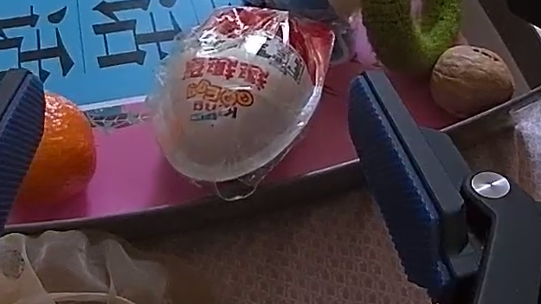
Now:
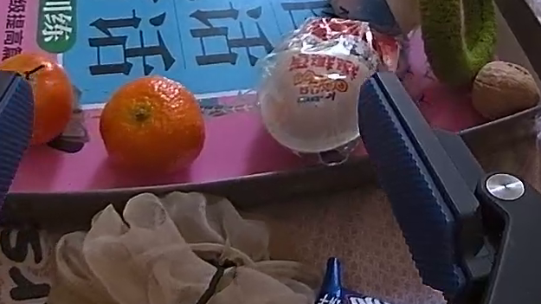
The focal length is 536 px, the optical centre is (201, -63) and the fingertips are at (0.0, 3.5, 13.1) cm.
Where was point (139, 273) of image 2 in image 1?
out of view
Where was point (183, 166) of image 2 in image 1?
[72, 194]
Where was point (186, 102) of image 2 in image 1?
[67, 120]
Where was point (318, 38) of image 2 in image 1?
[222, 36]
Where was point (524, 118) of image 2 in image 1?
[498, 113]
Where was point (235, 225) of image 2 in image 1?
[121, 270]
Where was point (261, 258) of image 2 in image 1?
out of view
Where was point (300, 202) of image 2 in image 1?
[219, 229]
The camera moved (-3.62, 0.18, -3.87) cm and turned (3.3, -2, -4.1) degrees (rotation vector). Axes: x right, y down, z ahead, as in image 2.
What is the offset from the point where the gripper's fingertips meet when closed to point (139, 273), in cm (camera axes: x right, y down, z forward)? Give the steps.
Match in image 1: out of view, so can't triangulate
Depth ≈ 13.0 cm
Right of the camera ≈ -1.8 cm
Down from the camera ≈ 9.5 cm
From the fingertips = (right, down, depth) − fingertips = (-1.8, 9.5, 13.0) − (0.0, 3.5, 13.1) = (-1.8, 6.0, -0.1) cm
Would closing now pinch that exact spot? no
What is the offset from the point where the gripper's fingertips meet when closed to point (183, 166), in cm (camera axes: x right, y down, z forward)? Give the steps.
Match in image 1: (72, 194)
Lens distortion: too large to triangulate
Depth ≈ 19.3 cm
Right of the camera ≈ -0.7 cm
Down from the camera ≈ 8.8 cm
From the fingertips = (right, down, depth) − fingertips = (-0.7, 8.8, 19.3) − (0.0, 3.5, 13.1) = (-0.7, 5.3, 6.2) cm
Would closing now pinch that exact spot? no
